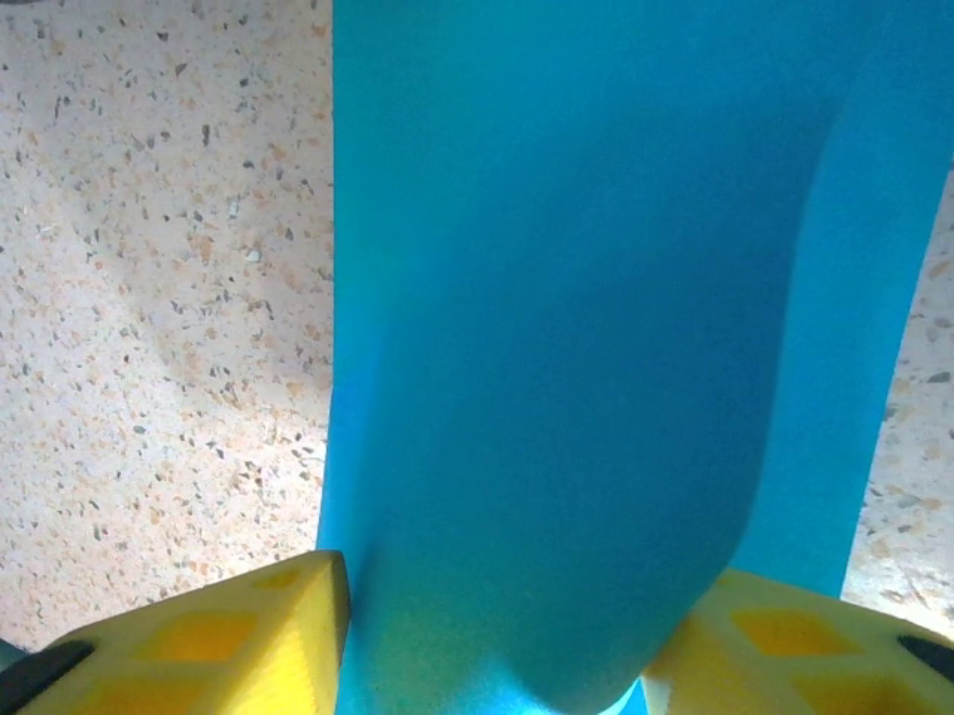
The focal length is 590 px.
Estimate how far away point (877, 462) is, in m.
0.089
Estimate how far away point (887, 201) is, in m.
0.080
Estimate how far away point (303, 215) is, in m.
0.119
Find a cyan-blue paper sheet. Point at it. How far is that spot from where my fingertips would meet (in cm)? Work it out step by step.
Where the fingertips would meet: at (488, 580), depth ≈ 9.3 cm
Cyan-blue paper sheet: at (634, 224), depth ≈ 8.6 cm
Ahead = object depth - fingertip depth = 8.6 - 9.3 = -0.7 cm
Right of the fingertips ≈ 2.2 cm
Down from the fingertips ≈ -5.5 cm
Total distance = sqrt(ahead^2 + right^2 + down^2) = sqrt((-0.7)^2 + 2.2^2 + (-5.5)^2) = 6.0 cm
